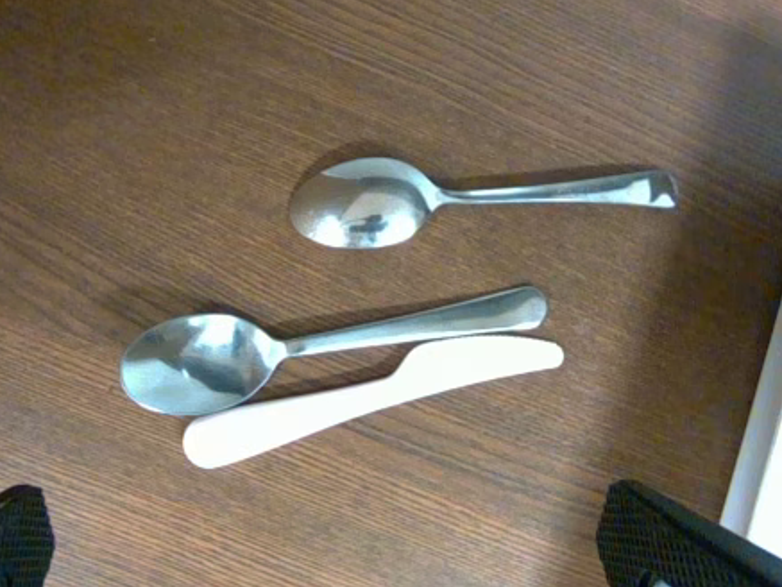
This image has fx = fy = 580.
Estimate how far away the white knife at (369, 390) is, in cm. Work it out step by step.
Real size ≈ 16.8 cm
Opposite edges: (183, 446), (540, 340)
Size in the image = √((540 − 183)² + (446 − 340)²) = 372 px
Depth = focal length × real size / size in the image = 580 × 16.8 / 372 = 26.2 cm
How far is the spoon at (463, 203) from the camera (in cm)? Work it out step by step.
Real size ≈ 19.0 cm
Opposite edges: (292, 203), (675, 203)
Size in the image = 675 − 292 = 383 px
Depth = focal length × real size / size in the image = 580 × 19.0 / 383 = 28.8 cm
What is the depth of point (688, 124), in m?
0.295
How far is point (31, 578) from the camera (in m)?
0.090
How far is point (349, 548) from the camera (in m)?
0.254
